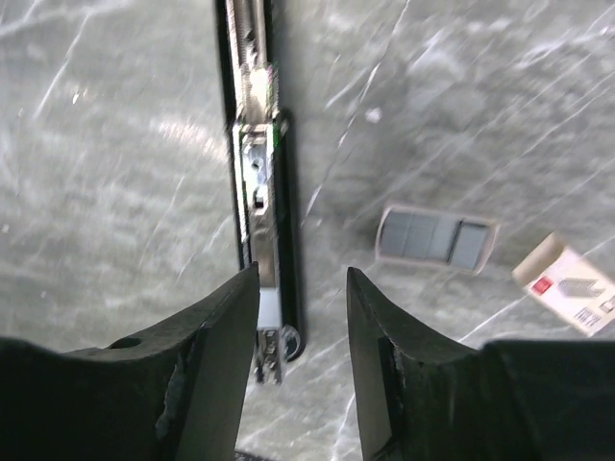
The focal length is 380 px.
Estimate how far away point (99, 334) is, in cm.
23.8
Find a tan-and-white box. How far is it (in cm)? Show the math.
Pixel: (558, 278)
Edges: (551, 309), (589, 263)
Apparent size = sqrt((589 - 551)^2 + (309 - 263)^2) = 60 px
True size: about 3.1 cm
Distance from the camera = focal length * true size / apparent size = 380 * 3.1 / 60 = 19.6 cm
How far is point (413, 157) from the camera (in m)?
0.188
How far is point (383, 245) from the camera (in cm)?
20.6
